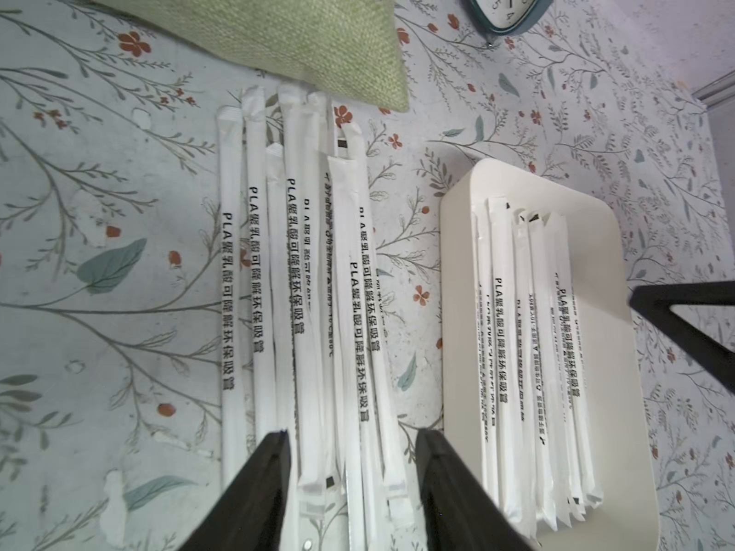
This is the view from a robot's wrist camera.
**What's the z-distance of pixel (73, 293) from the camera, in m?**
Approximately 0.137 meters.

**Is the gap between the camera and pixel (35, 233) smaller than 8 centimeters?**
No.

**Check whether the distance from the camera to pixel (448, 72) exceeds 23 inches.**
No.

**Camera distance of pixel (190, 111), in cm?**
Approximately 17.0 centimeters.

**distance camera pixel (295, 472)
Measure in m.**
Approximately 0.166 meters.

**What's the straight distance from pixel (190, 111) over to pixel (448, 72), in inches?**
Approximately 8.3 inches.

